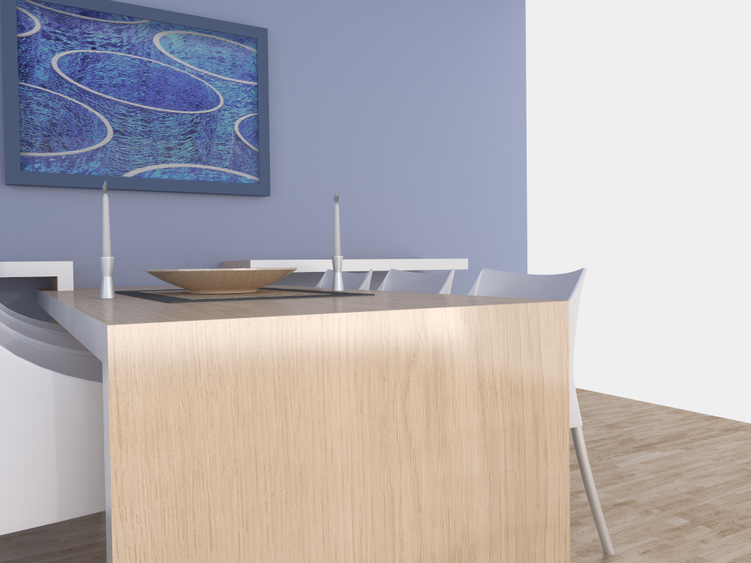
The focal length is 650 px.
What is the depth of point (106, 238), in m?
1.897
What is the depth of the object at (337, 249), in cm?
229.9
